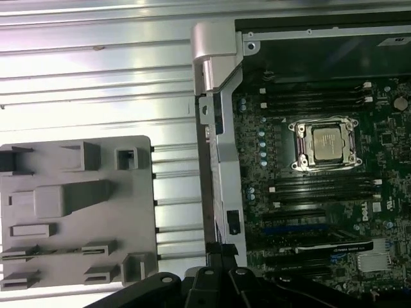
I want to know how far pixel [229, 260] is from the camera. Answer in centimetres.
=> 14.0 centimeters
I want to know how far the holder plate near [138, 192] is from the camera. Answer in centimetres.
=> 36.7 centimeters
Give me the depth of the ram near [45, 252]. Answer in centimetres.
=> 35.7 centimeters
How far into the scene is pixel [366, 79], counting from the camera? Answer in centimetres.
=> 36.5 centimeters
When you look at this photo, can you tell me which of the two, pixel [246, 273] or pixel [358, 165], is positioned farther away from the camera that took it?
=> pixel [358, 165]
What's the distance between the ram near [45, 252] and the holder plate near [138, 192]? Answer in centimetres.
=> 15.6 centimeters
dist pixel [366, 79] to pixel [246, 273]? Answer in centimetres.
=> 36.9 centimeters
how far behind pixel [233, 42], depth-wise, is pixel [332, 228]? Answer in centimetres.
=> 12.6 centimeters
